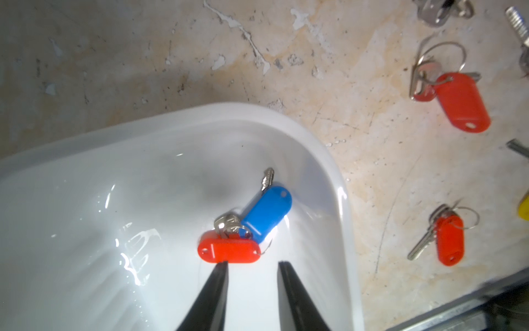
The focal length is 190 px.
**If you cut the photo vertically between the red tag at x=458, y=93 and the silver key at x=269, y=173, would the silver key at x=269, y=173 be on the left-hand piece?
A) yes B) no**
A)

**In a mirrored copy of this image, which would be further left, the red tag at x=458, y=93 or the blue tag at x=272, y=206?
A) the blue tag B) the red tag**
B)

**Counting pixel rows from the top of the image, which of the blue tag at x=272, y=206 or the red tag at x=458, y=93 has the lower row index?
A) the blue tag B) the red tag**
B)

